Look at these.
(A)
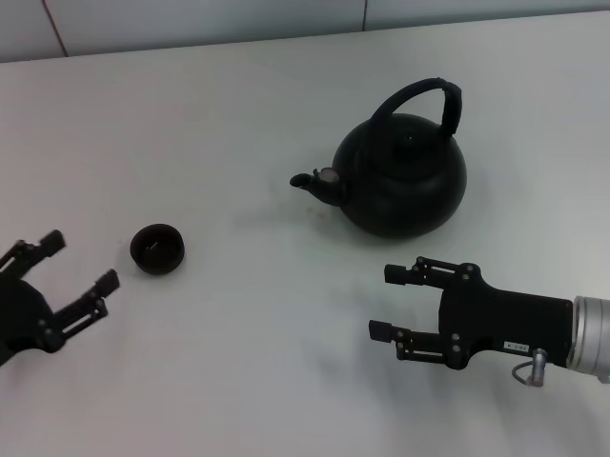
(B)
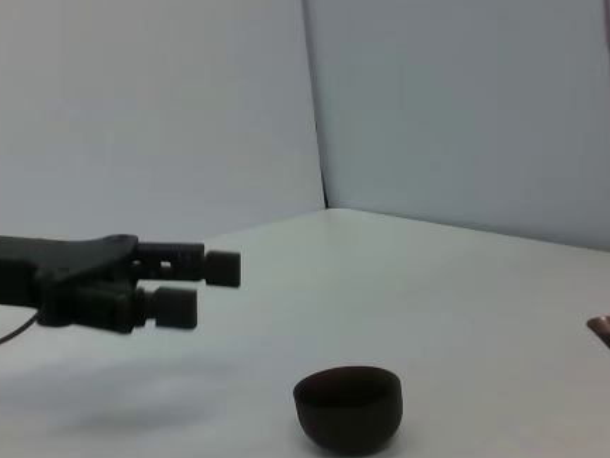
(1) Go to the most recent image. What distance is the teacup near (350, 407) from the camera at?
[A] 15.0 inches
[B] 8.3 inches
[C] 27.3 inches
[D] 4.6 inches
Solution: A
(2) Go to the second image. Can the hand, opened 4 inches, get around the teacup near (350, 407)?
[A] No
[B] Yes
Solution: B
